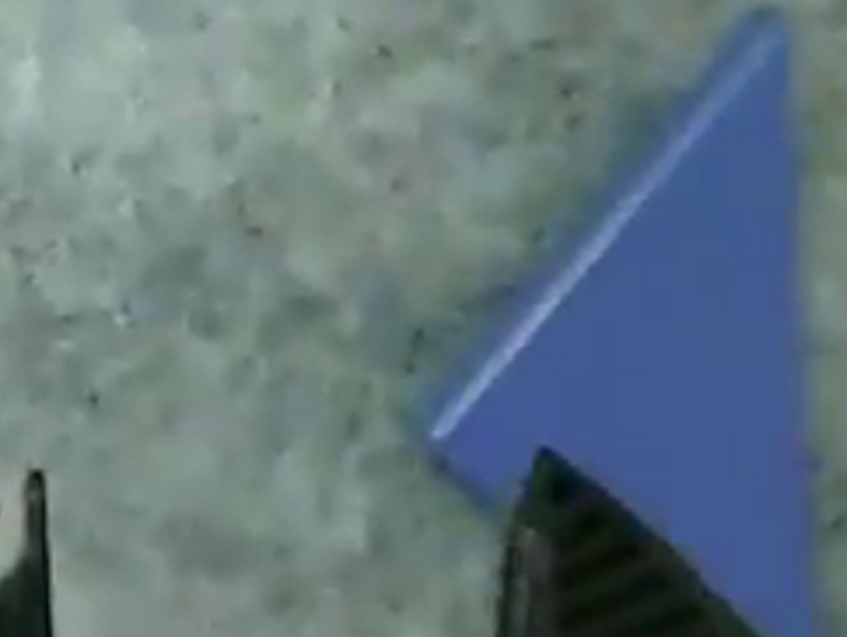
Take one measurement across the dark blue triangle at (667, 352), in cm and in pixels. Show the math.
Actual size: about 3.0 cm
Edges: (455, 364), (801, 345)
Size in the image = sqrt((801 - 455)^2 + (364 - 345)^2) = 347 px
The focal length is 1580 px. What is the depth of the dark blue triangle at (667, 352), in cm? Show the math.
Depth = focal length * actual size / size in the image = 1580 * 3.0 / 347 = 13.7 cm
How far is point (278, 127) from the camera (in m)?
0.141
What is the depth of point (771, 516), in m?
0.141
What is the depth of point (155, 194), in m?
0.140
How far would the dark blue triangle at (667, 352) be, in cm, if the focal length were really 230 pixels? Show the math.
Depth = focal length * actual size / size in the image = 230 * 3.0 / 347 = 2.0 cm
